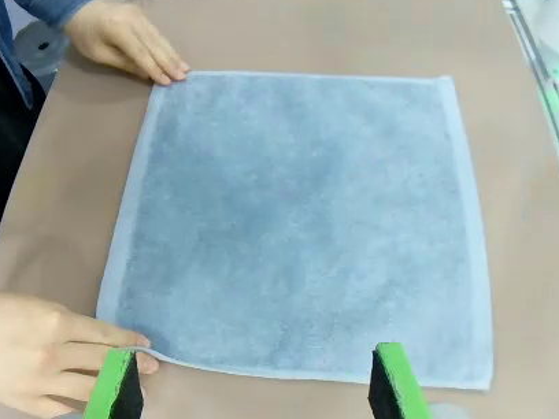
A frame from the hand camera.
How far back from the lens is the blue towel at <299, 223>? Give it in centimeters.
The depth is 45.8 cm.
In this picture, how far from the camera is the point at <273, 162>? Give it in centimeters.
Depth: 49.3 cm.
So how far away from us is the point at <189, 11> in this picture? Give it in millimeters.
Roughly 624 mm.
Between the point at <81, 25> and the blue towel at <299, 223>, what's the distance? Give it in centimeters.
About 35.2 cm.
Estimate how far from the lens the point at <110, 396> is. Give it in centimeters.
About 11.2 cm.
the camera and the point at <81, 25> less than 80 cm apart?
Yes.
